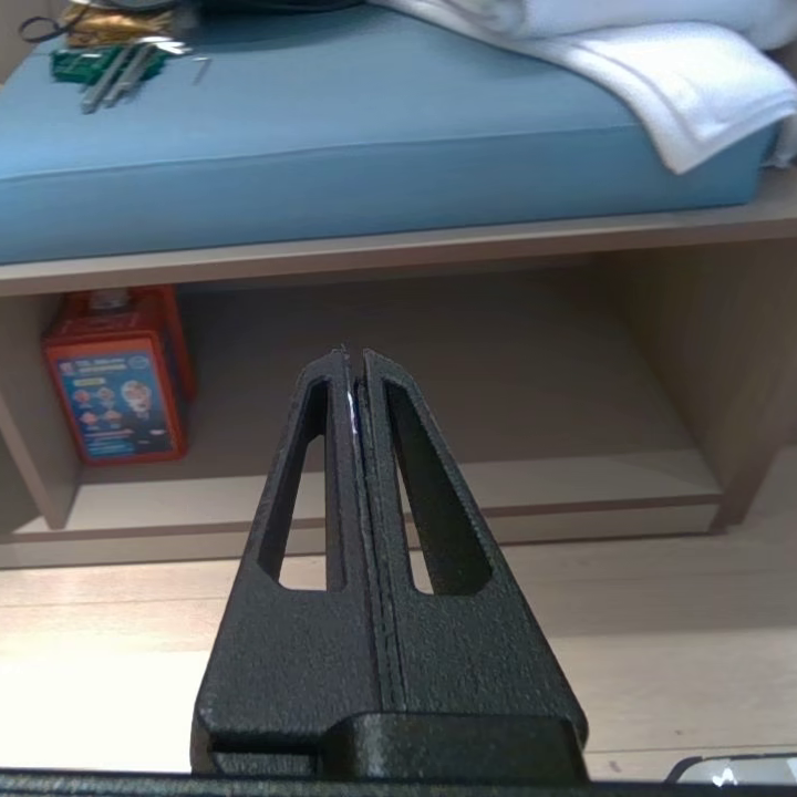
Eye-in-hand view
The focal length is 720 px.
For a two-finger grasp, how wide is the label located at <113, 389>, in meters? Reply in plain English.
The real-world width of the label located at <113, 389> is close to 0.117 m.
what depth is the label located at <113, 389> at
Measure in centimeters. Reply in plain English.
The label located at <113, 389> sits 85.6 cm from the camera.
